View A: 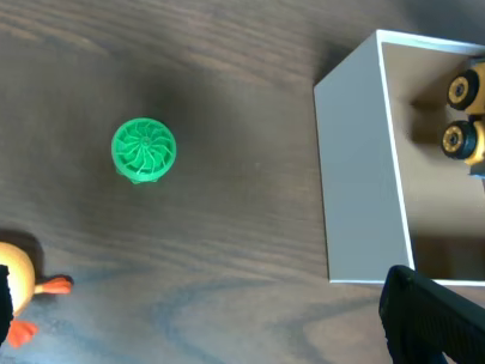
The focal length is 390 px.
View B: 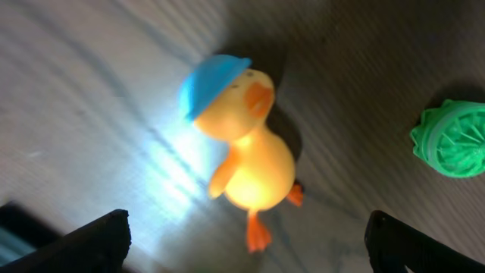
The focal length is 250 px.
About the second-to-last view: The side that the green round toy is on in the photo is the left.
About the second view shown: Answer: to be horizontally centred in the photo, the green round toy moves left.
